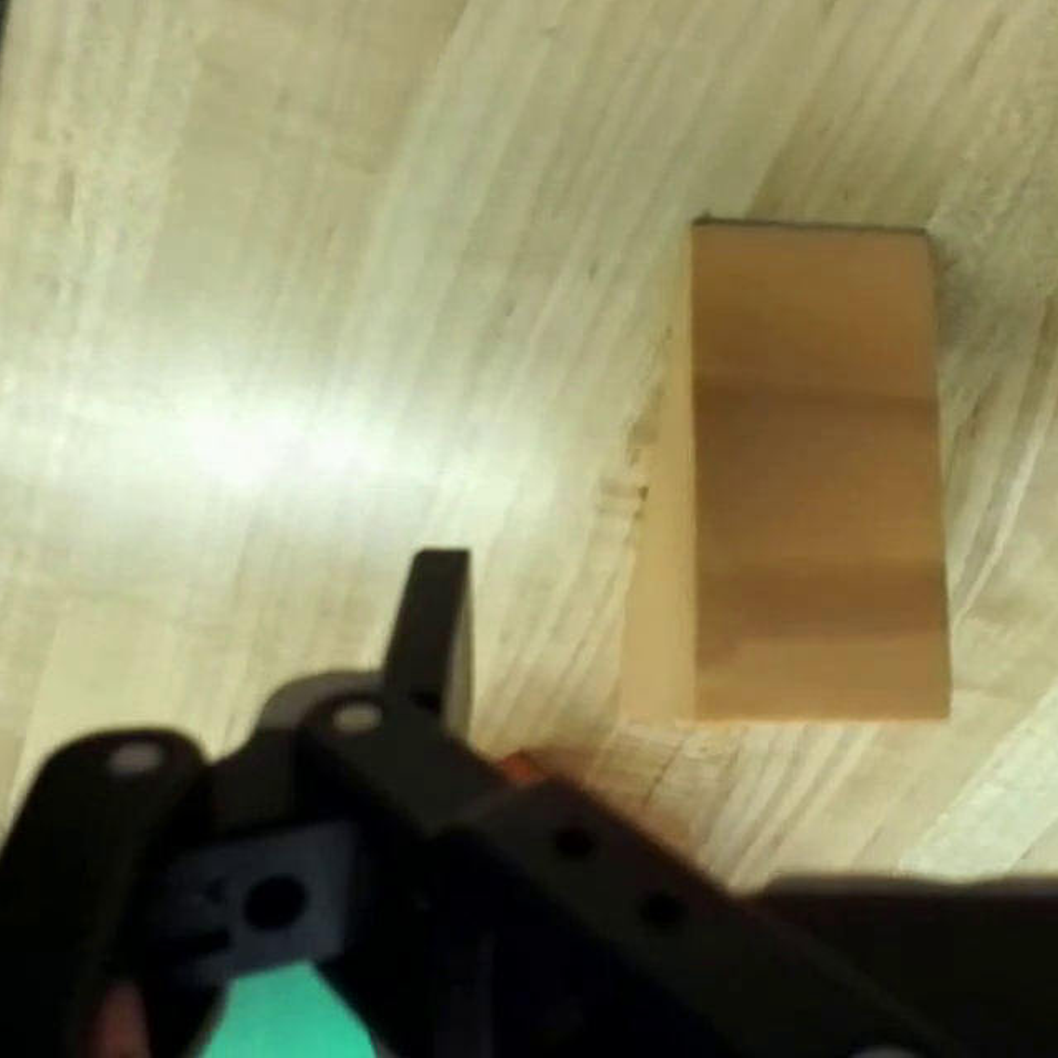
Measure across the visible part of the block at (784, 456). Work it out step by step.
Real span ≈ 7.3 cm
Edge pixels: (784, 226), (784, 719)
Span in the image = 719 - 226 = 493 px
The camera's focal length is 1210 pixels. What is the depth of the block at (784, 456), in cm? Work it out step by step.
Depth = focal length * real span / span in the image = 1210 * 7.3 / 493 = 17.9 cm
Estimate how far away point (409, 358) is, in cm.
19.3
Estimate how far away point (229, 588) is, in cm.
21.6
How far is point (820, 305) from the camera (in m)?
0.18
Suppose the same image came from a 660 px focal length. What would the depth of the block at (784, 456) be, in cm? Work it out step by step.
Depth = focal length * real span / span in the image = 660 * 7.3 / 493 = 9.8 cm
